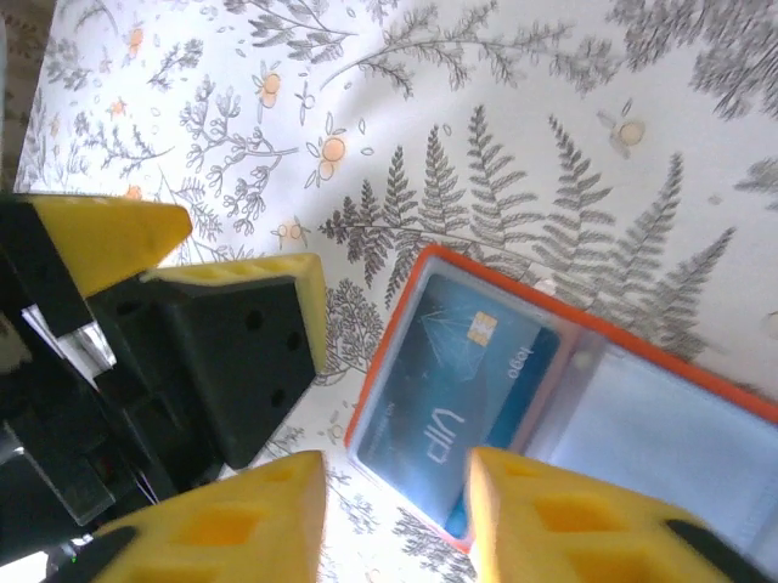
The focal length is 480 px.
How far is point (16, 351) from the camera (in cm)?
11.3
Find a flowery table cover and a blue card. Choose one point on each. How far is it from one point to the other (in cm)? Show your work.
Flowery table cover: pixel (585, 146), depth ≈ 16.4 cm
Blue card: pixel (474, 358), depth ≈ 17.3 cm
Offset across the image ≈ 8.4 cm
Depth offset = 17.3 - 16.4 = 0.9 cm
Total distance = sqrt(offset across the image^2 + depth offset^2) = sqrt(8.4^2 + 0.9^2) = 8.4 cm
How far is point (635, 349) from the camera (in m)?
0.154
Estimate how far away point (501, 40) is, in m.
0.180
